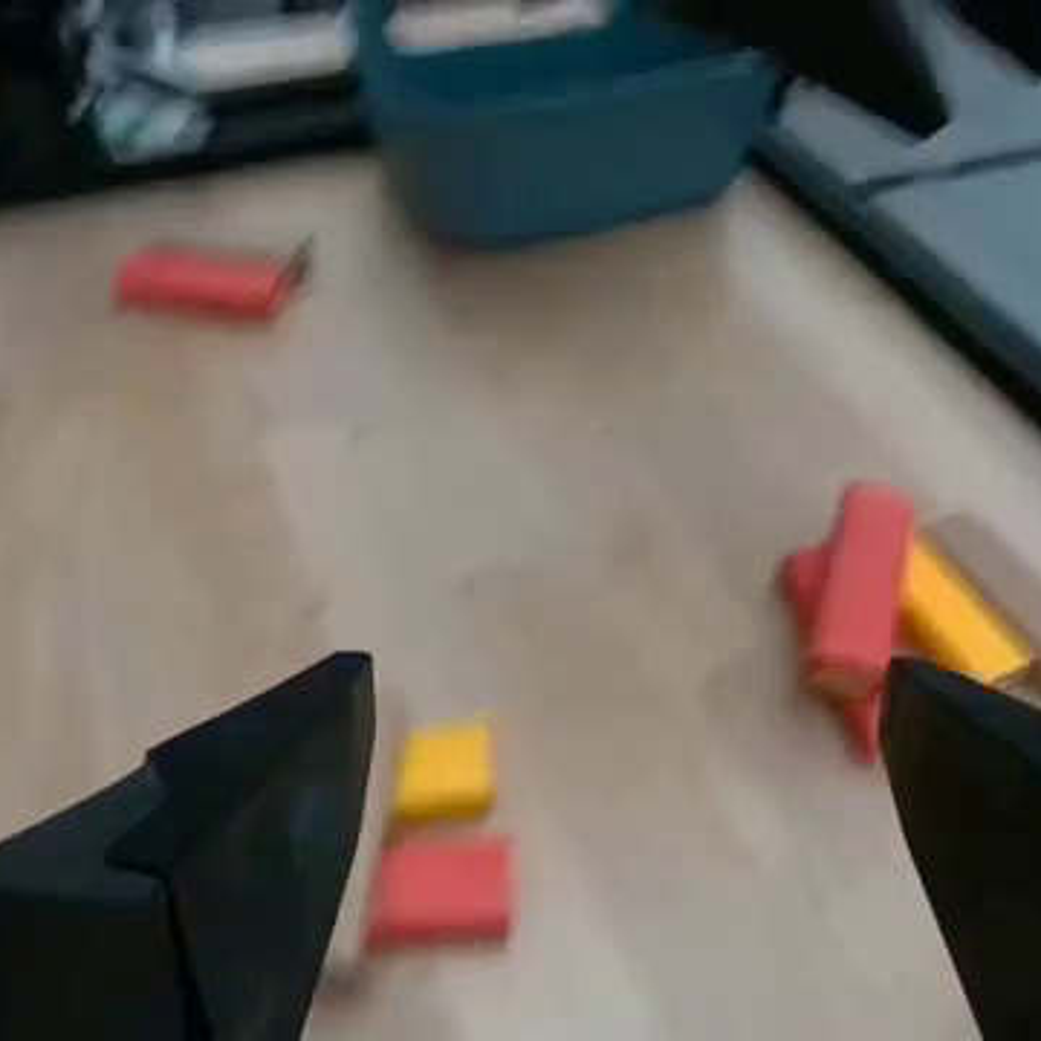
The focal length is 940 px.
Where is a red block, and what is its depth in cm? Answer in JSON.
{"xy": [440, 883], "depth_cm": 24.7}
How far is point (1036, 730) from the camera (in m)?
0.083
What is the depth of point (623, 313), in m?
0.438
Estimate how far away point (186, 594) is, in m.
0.326
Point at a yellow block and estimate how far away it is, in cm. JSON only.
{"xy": [961, 634], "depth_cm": 30.1}
